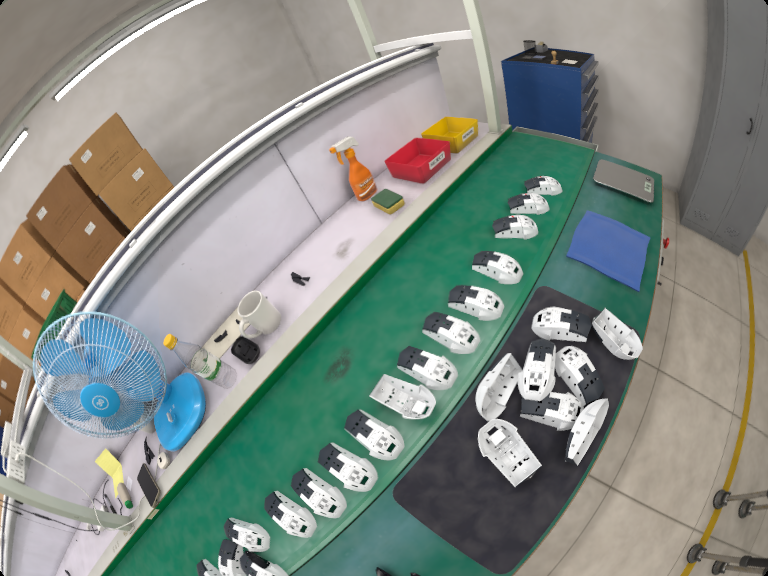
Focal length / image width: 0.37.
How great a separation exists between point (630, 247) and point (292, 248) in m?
0.992

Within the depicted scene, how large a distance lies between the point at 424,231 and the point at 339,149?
355 millimetres

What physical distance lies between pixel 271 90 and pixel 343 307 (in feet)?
12.108

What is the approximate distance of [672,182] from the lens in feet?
4.428

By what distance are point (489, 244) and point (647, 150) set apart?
2.129 meters

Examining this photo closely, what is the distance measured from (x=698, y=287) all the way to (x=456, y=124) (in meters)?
1.712

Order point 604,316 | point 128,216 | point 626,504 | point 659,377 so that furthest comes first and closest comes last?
1. point 128,216
2. point 659,377
3. point 626,504
4. point 604,316

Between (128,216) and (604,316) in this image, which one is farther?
(128,216)

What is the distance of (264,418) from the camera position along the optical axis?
0.592 meters

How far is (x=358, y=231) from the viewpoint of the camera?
33.38 inches

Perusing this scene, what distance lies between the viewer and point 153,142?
7.226 ft

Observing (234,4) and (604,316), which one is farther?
(234,4)

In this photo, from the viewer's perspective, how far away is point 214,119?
2.616 metres

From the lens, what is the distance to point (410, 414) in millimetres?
511

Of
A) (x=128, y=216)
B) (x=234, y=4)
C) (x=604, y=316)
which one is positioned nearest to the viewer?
(x=604, y=316)

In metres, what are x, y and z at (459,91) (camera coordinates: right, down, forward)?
(0.728, -1.895, 2.258)

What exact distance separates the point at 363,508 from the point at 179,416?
536mm

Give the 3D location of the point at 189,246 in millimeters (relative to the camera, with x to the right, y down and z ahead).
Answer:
(-519, -111, 640)

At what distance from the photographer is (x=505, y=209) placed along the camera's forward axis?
75.6cm

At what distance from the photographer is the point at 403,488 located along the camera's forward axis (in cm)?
42.4

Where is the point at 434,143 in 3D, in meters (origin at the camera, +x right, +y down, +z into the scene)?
(0.183, -0.524, 0.943)

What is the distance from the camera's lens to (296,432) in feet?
1.807

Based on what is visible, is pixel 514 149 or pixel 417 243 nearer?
pixel 417 243
